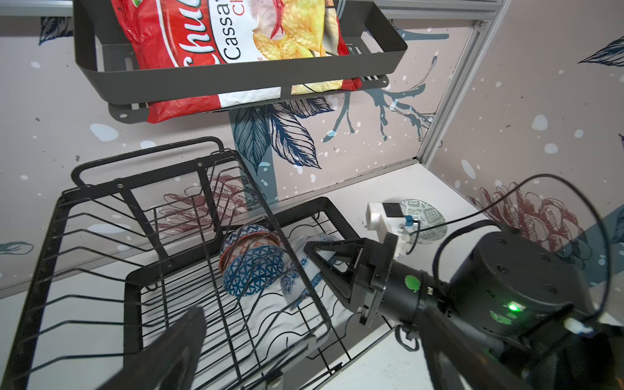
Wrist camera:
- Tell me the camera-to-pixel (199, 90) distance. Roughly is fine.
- Approx. 24cm.
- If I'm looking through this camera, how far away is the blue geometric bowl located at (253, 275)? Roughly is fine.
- Approx. 37cm.
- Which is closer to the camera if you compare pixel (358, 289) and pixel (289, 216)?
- Pixel (358, 289).
